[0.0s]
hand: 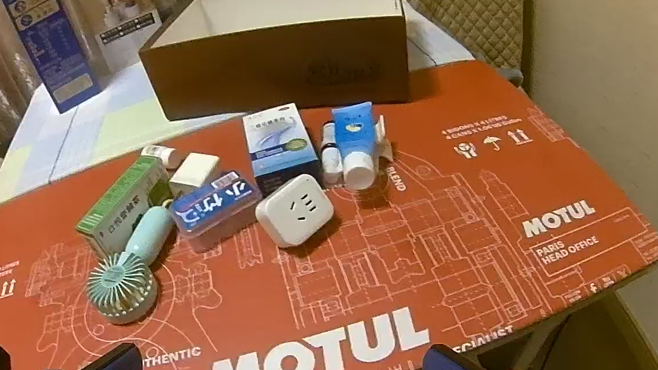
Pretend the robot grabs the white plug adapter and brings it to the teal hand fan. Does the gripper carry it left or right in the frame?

left

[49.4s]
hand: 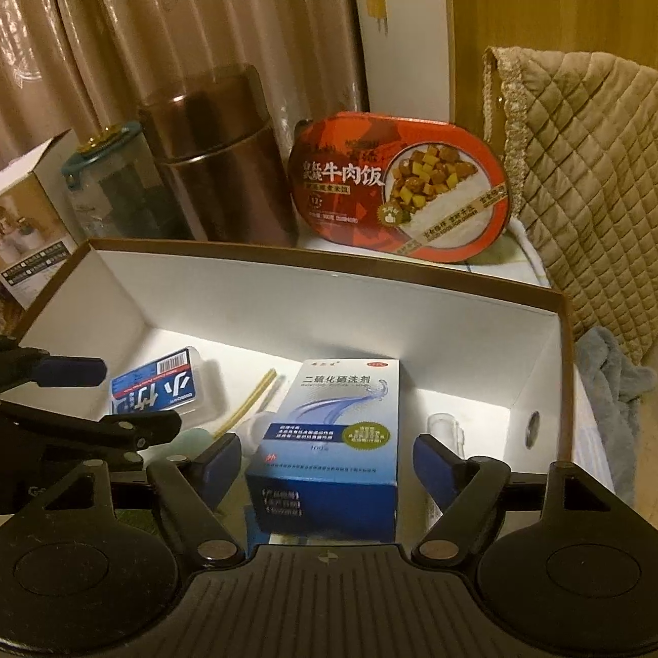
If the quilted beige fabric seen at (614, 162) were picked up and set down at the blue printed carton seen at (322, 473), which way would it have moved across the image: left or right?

left

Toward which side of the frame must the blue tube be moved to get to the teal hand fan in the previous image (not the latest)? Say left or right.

left

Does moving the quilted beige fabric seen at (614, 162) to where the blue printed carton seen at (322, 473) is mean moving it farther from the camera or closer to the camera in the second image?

closer

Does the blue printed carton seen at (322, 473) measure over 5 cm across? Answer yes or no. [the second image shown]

yes

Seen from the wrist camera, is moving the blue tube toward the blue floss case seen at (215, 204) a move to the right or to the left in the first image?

left

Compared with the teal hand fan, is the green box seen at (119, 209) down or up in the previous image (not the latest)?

up

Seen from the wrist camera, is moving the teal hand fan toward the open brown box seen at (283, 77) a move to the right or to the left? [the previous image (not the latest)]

right

